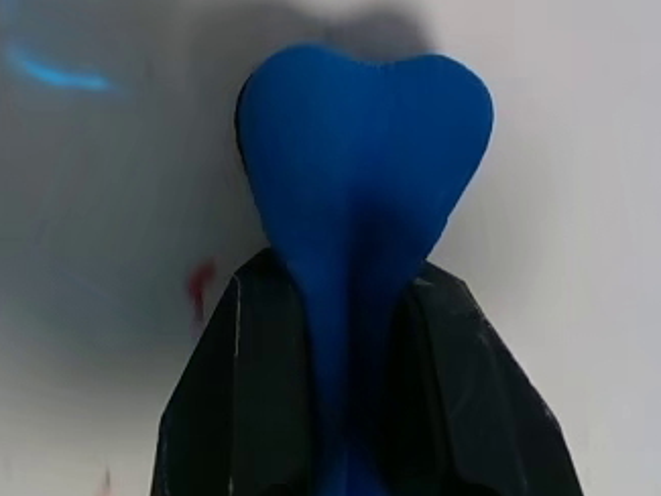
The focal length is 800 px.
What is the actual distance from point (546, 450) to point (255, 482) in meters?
0.031

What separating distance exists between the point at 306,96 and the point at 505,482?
0.054 m

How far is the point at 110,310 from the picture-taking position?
0.128m

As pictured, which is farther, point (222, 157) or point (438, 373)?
point (222, 157)

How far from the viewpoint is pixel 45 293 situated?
12.1cm

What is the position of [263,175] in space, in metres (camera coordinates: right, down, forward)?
(-0.009, -0.010, 0.108)

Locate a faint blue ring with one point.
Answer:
[64, 9]

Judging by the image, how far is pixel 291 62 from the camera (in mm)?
106

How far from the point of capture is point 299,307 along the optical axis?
10.3 cm

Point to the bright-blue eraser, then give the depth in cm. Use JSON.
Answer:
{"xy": [358, 173], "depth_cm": 10.9}

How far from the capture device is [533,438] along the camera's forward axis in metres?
0.087

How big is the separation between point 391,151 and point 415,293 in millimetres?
20

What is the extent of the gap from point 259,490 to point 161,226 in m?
0.061

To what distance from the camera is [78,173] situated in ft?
0.386

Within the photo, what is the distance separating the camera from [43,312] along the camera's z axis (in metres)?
0.122

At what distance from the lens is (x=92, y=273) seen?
0.124 metres

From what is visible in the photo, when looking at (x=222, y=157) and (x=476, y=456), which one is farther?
(x=222, y=157)

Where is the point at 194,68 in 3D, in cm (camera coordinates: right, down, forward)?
(-2.1, -2.8, 12.1)
